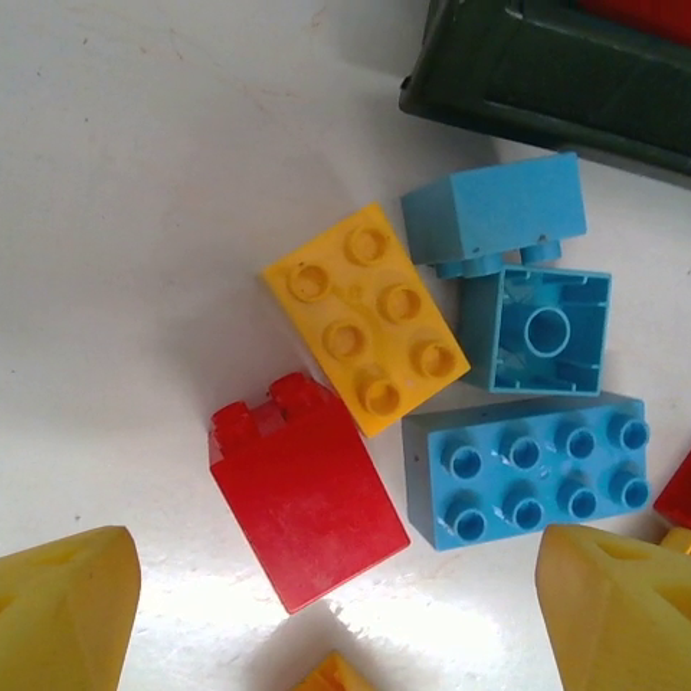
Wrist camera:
Would pulling the blue eight-stud brick at [526, 468] toward the red brick at [307, 491] mean dragging it to the right in the image?
1) yes
2) no
2
Viewed upside down, would the red brick at [307, 491] look higher in the photo than the yellow brick at [366, 317]?
1) no
2) yes
2
To approach the blue eight-stud brick at [526, 468] from the side facing the yellow brick at [366, 317], do I come in from the left or right, in the camera view?
1) right
2) left
2
If this image were a map with north pointing down, which of the yellow brick at [366, 317] or the red brick at [307, 491] would lie further north?
1) the yellow brick
2) the red brick
2
